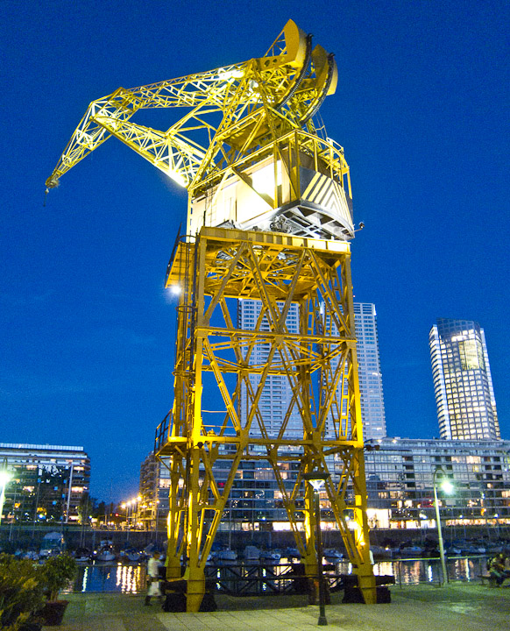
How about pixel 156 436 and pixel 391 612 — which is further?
pixel 156 436

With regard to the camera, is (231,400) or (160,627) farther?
(231,400)

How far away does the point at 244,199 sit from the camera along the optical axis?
26234 millimetres

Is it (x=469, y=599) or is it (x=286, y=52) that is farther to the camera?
(x=286, y=52)

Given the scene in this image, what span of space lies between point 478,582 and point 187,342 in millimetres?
18039

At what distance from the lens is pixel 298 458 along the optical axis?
24.0m

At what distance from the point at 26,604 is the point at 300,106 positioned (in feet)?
83.5

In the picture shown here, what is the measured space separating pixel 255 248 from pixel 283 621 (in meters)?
15.6

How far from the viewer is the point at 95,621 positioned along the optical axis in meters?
16.2

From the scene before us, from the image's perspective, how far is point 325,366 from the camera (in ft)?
82.2

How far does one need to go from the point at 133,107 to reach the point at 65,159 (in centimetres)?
828

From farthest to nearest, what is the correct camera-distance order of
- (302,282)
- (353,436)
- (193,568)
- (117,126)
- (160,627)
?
(117,126) > (302,282) > (353,436) > (193,568) > (160,627)

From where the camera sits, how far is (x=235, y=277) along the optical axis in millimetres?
27031

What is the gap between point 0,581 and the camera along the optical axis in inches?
341

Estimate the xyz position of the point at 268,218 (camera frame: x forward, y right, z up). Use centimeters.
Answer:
(2453, 63, 447)

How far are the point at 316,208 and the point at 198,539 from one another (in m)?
14.7

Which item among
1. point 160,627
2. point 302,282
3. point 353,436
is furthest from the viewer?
point 302,282

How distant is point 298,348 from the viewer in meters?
26.0

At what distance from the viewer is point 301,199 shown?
934 inches

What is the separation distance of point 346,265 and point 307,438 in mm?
8101

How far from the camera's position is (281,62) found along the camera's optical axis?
25938 millimetres

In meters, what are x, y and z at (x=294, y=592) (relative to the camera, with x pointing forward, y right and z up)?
(22.50, 1.69, -11.71)

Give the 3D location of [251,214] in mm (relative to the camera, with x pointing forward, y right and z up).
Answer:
(25578, -148, 4872)
